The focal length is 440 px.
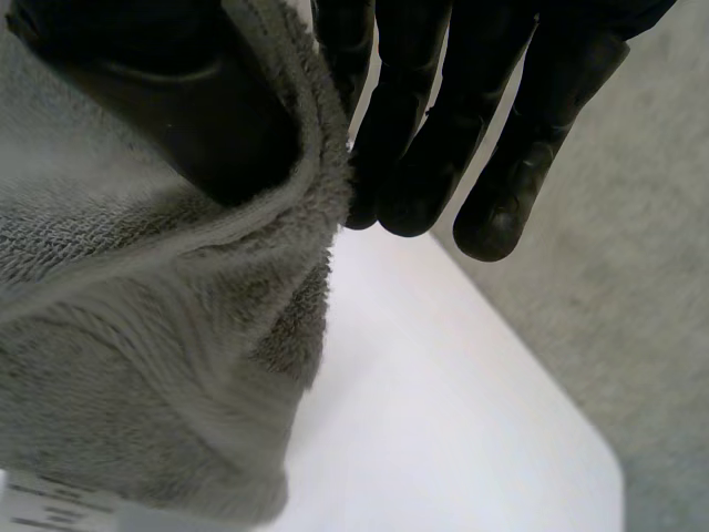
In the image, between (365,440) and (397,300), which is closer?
(365,440)

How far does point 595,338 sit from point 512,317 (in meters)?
0.122

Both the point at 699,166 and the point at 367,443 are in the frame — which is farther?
the point at 699,166

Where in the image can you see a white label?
[44,513]

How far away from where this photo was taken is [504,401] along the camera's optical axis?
573mm

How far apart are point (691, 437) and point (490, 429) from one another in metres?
0.337

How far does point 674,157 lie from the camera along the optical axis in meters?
0.552

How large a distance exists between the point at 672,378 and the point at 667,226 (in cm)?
21.7

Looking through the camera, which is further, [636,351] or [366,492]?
[636,351]

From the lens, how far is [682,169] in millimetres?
550

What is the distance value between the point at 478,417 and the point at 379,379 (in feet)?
0.480

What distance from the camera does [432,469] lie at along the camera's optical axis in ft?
1.363

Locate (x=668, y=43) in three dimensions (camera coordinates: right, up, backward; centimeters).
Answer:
(39.0, 26.8, -53.0)

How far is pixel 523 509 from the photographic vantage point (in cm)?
45.5

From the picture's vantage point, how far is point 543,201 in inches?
25.43

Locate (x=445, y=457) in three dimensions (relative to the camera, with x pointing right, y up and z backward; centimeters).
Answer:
(9.6, -19.7, -43.9)

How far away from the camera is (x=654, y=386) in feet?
2.049

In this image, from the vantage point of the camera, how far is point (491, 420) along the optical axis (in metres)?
0.529
